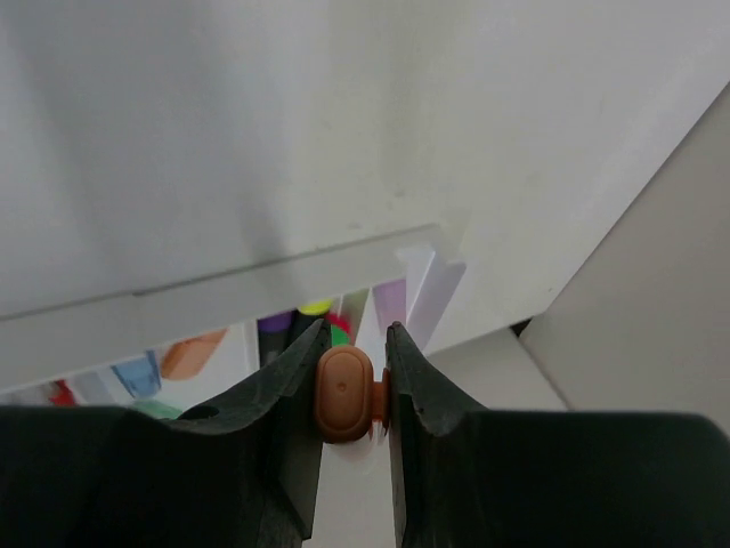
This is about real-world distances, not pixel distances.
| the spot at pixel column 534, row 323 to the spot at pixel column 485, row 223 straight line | 32.9 cm |
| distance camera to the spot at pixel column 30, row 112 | 16.7 cm |
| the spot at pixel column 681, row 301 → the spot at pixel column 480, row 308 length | 19.7 cm |
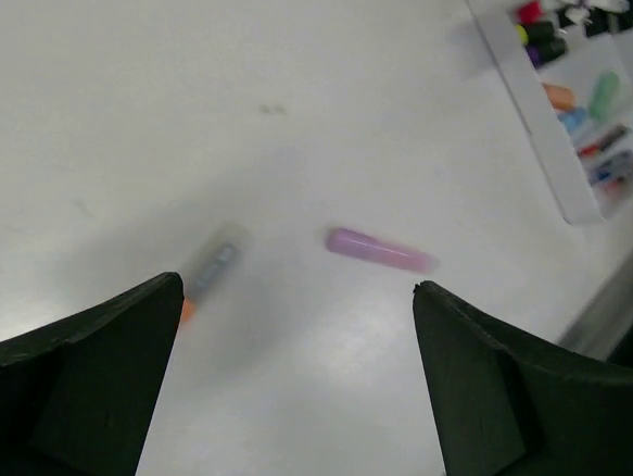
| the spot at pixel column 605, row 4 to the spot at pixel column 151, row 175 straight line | 39.7 cm |
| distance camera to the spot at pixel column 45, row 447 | 7.5 cm |
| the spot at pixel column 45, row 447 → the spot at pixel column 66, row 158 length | 27.5 cm |
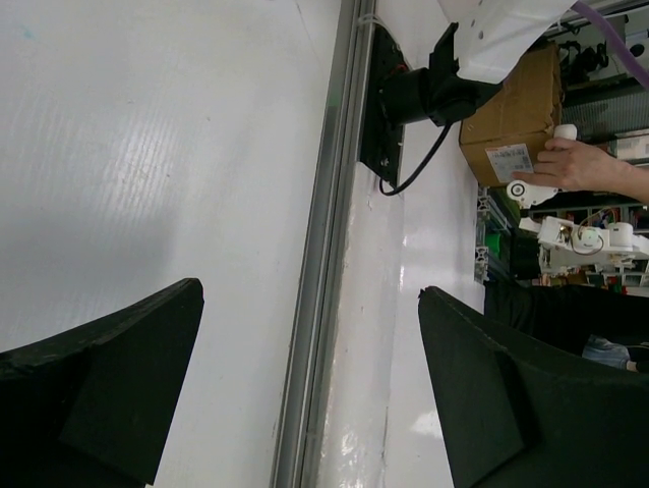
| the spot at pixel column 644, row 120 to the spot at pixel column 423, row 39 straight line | 427.9 cm |
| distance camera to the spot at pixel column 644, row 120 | 373.2 cm |
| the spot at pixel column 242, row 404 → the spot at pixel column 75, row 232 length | 18.6 cm |
